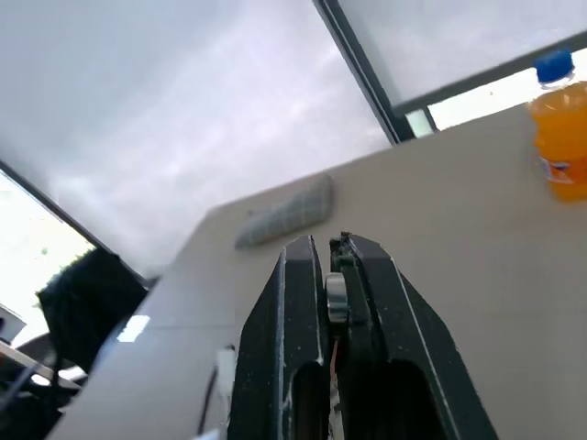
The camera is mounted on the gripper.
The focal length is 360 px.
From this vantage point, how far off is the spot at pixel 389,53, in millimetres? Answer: Roughly 747 mm.
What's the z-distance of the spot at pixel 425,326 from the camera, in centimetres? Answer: Roughly 6.5 cm.
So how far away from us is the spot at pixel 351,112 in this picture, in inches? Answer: Roughly 34.7 in.
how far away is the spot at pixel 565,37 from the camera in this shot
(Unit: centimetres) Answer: Roughly 60.6 cm.
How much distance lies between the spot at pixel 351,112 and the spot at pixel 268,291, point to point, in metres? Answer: Roughly 0.865 m.
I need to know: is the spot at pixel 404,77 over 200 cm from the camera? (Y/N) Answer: N.
